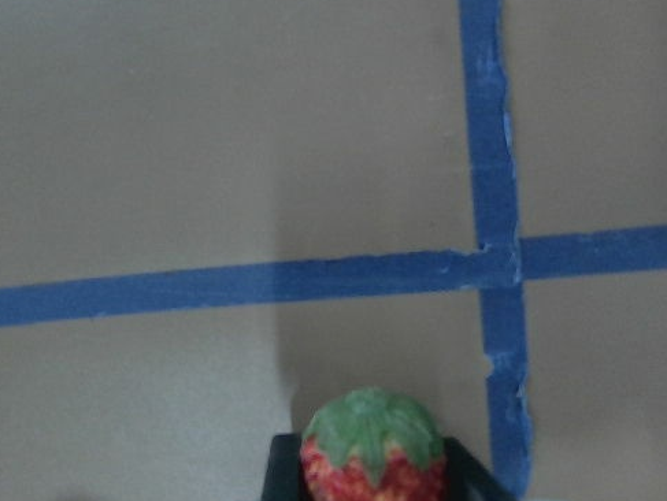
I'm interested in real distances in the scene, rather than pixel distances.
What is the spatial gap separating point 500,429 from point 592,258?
45 mm

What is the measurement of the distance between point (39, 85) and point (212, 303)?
66mm

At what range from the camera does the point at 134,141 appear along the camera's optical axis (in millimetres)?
149

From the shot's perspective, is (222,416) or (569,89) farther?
(222,416)

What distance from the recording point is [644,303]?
5.66 inches

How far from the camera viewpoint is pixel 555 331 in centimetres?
14.7

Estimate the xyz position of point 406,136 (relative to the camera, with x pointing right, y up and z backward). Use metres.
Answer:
(0.016, 0.026, -0.143)

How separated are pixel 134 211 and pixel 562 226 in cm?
9.9

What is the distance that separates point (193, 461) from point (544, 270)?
0.10 meters

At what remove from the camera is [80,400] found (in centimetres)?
16.2

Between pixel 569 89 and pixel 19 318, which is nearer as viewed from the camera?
pixel 569 89

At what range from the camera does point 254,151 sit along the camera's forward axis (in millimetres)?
147

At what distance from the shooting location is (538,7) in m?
0.14

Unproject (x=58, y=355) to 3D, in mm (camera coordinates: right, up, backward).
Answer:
(-70, -27, -161)

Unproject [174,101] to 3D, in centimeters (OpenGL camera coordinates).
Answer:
(-3.7, 3.5, -14.7)

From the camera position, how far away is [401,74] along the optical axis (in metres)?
0.14

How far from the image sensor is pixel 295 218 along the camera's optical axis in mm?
148

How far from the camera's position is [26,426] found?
6.50 inches

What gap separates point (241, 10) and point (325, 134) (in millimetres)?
33

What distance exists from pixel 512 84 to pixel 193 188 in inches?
2.99
